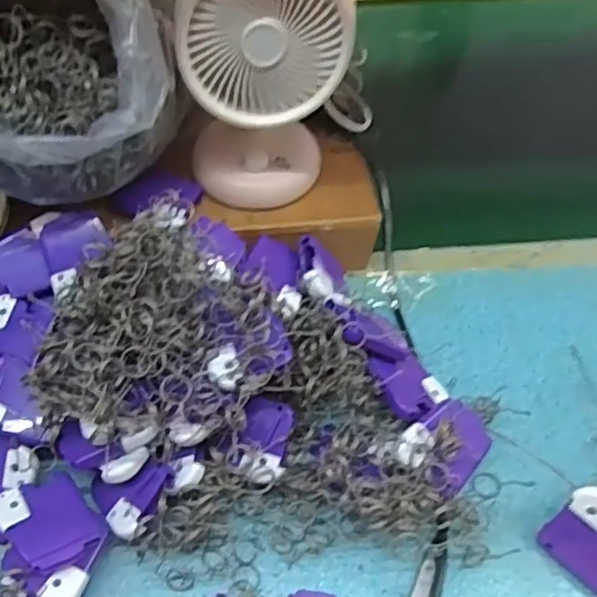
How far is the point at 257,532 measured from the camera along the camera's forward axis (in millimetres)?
395

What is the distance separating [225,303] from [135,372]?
6.8 centimetres

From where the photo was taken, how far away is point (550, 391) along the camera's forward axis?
1.619ft

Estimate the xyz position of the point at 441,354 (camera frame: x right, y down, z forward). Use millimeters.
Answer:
(107, 48, 504)

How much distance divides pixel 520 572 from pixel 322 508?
131mm

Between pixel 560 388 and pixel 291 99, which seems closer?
pixel 291 99

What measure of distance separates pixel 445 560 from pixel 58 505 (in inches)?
9.84

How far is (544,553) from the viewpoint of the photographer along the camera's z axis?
0.412 metres

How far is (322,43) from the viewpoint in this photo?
41.1 cm

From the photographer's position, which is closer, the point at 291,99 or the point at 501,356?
the point at 291,99

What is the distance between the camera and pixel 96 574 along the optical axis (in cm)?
36.7

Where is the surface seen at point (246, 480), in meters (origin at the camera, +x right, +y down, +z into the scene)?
(-0.035, 0.118, 0.388)

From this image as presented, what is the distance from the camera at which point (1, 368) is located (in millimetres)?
398

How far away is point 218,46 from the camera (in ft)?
1.338

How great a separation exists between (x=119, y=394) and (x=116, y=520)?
8.5 cm

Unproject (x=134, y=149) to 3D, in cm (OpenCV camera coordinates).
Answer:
(-11.3, -9.7, 42.6)

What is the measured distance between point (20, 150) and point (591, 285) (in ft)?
1.496

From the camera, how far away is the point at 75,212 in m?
0.448

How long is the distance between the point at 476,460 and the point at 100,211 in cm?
31.6

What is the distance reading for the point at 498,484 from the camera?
44.0 centimetres
